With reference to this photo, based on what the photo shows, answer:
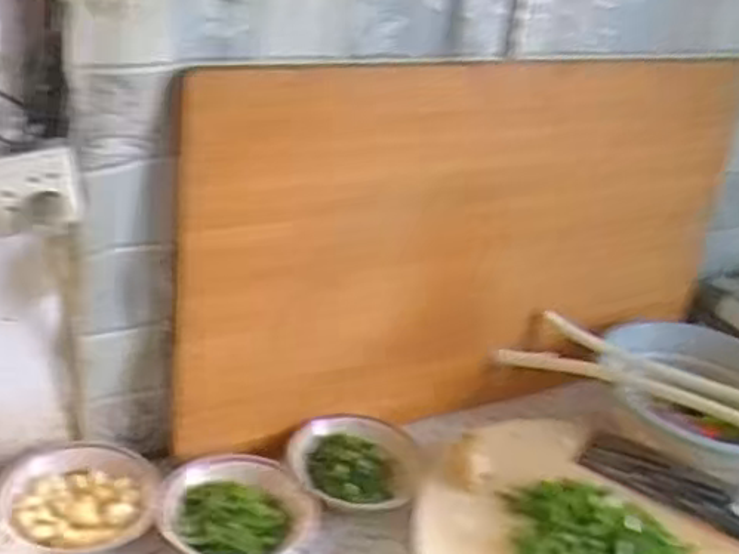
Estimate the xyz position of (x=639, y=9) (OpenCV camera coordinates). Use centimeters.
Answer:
(33.7, -33.5, 111.9)

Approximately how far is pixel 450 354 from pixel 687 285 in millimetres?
462

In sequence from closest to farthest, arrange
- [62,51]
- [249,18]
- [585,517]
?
[62,51]
[249,18]
[585,517]

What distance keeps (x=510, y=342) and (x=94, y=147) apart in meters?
0.658

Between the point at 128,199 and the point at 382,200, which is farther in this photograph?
the point at 382,200

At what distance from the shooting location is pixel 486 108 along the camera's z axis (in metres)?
1.029

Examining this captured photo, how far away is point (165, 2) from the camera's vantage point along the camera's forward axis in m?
0.824

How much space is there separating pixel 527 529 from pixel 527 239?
0.389m

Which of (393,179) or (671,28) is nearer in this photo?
(393,179)

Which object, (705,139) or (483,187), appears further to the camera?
(705,139)

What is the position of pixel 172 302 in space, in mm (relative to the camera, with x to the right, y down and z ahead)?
(-216, 28, 971)

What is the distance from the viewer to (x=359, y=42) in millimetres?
943

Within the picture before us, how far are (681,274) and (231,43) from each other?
85.9 cm

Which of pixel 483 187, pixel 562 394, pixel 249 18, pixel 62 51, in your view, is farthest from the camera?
pixel 562 394

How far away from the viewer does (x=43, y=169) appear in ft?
2.678

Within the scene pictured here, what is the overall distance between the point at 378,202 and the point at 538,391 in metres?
0.399

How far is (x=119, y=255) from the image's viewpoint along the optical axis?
3.032 feet

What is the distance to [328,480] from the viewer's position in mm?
1038

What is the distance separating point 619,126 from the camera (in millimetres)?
1161

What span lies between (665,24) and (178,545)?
871mm

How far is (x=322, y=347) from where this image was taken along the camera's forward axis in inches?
42.48

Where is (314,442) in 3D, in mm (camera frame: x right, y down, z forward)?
(-66, 200, 1073)

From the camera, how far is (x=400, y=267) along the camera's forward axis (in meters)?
1.087
